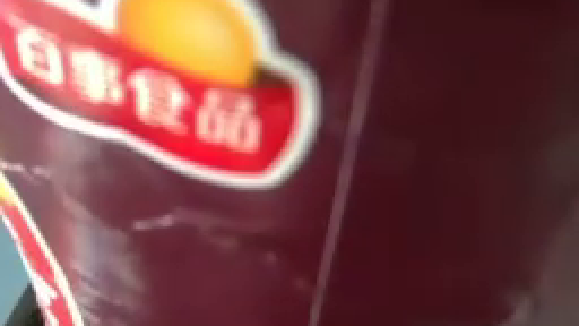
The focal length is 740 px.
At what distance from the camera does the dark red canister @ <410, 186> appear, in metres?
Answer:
0.039 m
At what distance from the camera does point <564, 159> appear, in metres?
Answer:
0.038 m
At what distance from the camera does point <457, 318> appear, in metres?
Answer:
0.046 m
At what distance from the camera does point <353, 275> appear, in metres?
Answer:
0.044 m
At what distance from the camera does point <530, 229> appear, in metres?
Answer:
0.041 m
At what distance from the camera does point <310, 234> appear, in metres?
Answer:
0.042 m
